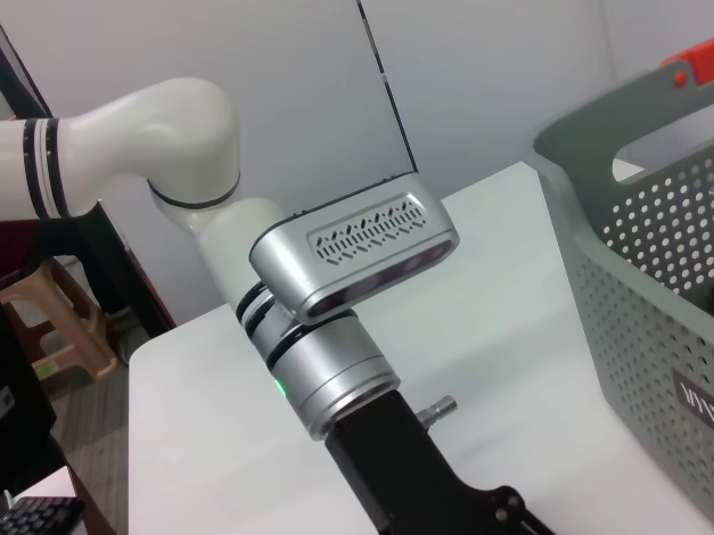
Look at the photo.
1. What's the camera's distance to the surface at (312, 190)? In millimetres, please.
About 928 millimetres
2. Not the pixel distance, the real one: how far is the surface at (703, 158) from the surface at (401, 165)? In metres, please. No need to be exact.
About 0.51 metres
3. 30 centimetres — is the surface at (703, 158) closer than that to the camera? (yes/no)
No
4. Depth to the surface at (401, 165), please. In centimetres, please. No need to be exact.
About 93 centimetres
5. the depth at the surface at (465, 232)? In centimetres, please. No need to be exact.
About 77 centimetres
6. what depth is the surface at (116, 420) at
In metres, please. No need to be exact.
About 2.43 metres
